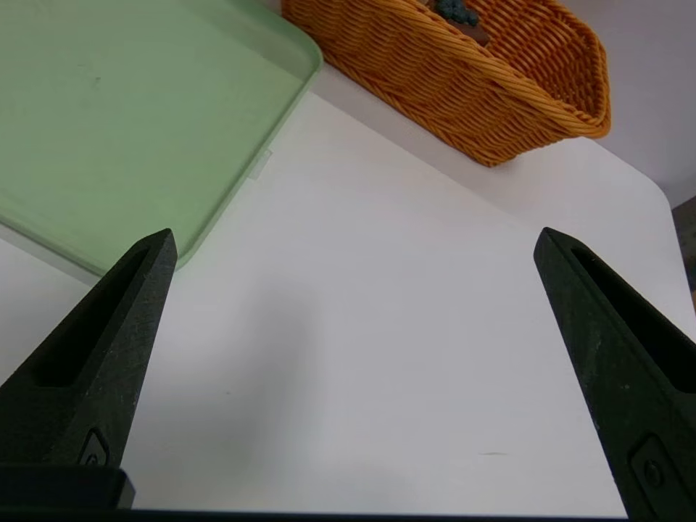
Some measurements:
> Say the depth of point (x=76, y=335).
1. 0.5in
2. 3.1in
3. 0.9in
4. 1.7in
2.
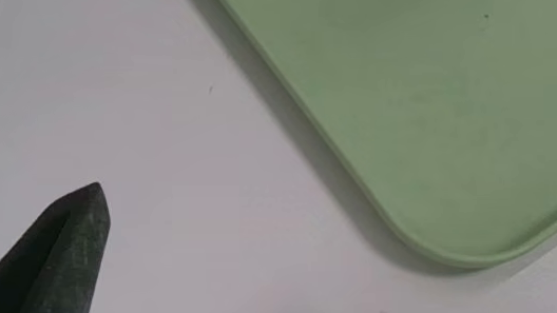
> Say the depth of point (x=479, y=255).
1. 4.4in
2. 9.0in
2.
